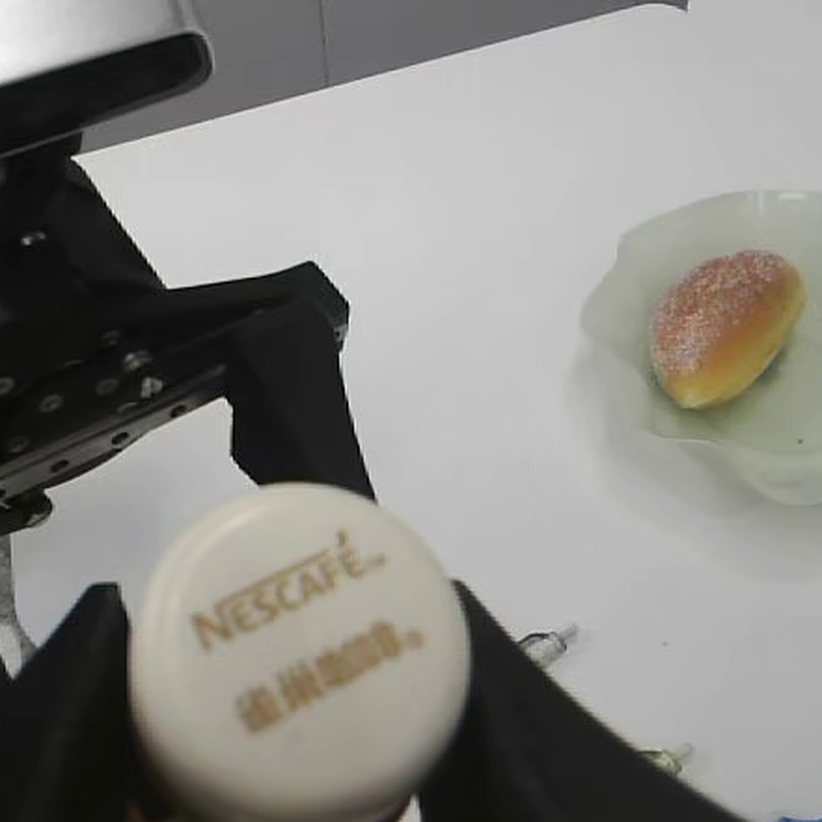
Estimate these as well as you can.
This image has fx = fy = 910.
Looking at the white cap at (x=299, y=642) and the pale green plate at (x=796, y=466), what sits nearer the lens is the white cap.
Width-wise, the white cap at (x=299, y=642) comes in at 3.2cm.
The bread at (x=726, y=328) has a depth from the camera of 53.0cm.
Physically, the bread at (x=726, y=328) is about 10.6cm in length.
The bread at (x=726, y=328) has a width of 7.0cm.
